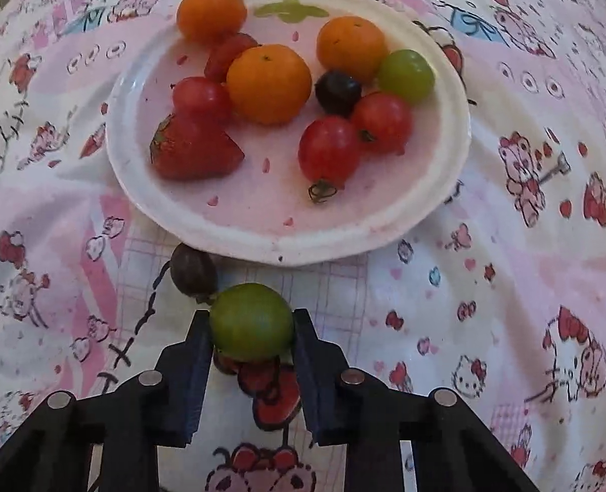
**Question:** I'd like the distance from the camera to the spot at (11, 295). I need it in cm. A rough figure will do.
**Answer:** The range from the camera to the spot at (11, 295) is 12 centimeters.

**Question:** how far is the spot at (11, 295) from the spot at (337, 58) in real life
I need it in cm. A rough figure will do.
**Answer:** The straight-line distance between the spot at (337, 58) and the spot at (11, 295) is 24 centimeters.

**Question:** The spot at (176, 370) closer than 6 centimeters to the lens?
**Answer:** No.

